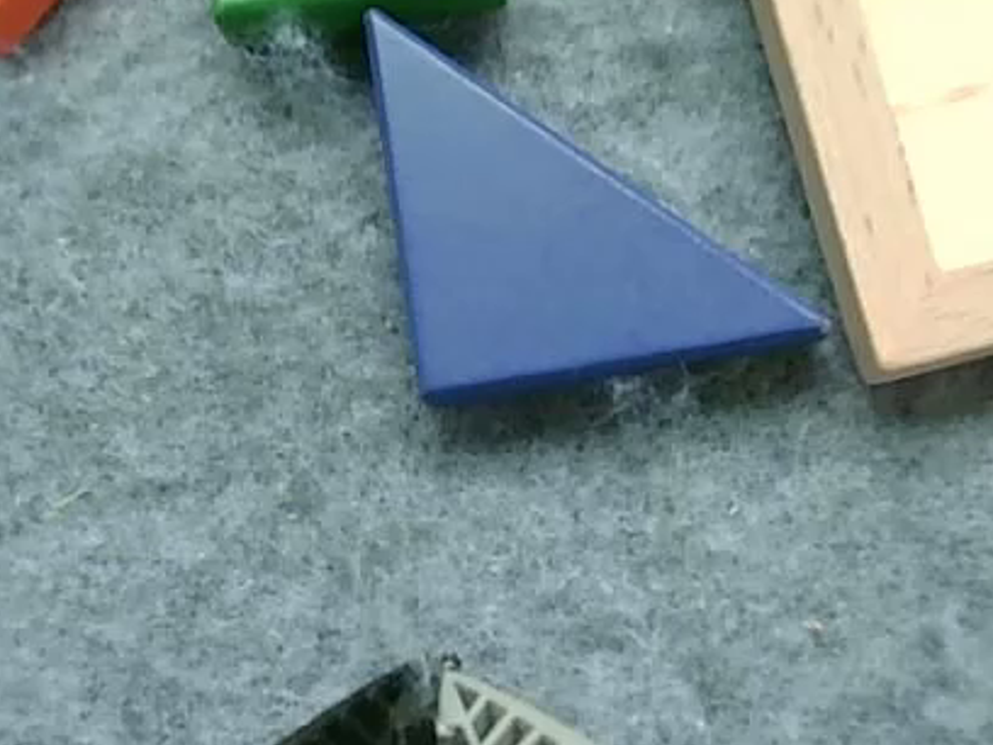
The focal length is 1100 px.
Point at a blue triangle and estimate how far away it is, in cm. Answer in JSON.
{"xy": [548, 276], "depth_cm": 12.6}
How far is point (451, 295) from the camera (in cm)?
12.7
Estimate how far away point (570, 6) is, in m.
0.138
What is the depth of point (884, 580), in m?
0.130
